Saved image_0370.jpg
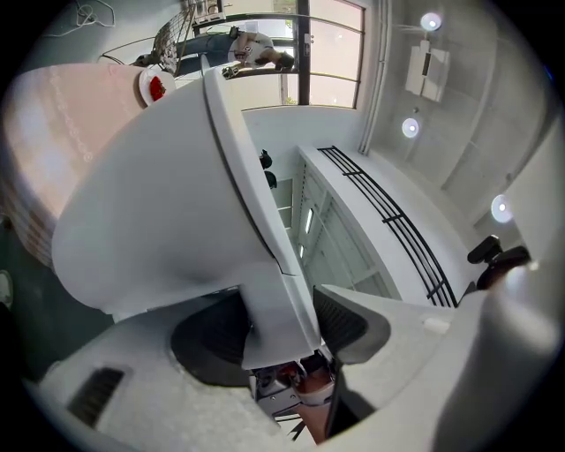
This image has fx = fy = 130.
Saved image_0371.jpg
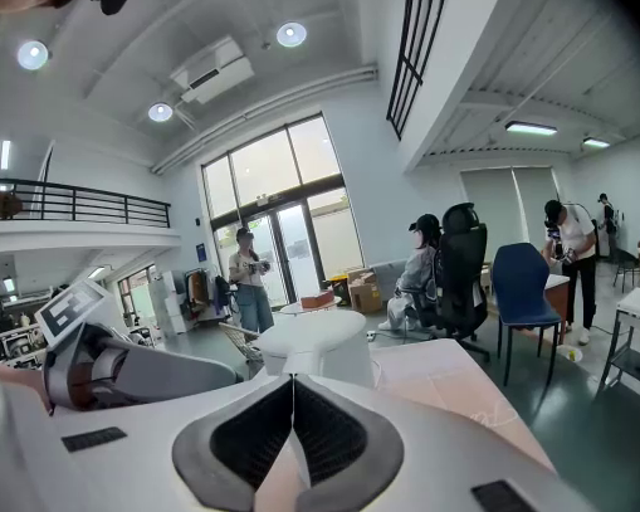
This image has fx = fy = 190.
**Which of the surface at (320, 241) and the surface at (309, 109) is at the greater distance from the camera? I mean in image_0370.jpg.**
The surface at (320, 241)

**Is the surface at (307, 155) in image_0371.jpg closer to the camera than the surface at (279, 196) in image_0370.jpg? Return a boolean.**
True

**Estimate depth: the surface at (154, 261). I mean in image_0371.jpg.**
4.46 m

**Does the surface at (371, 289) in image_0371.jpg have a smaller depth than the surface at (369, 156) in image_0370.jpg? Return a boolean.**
True

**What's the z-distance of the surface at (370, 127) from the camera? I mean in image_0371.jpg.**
3.82 m

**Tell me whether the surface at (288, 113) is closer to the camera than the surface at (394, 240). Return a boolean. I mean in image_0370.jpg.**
False

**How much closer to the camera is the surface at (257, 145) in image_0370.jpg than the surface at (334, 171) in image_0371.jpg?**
0.64 m

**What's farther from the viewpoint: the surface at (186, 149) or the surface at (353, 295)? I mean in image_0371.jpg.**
The surface at (186, 149)

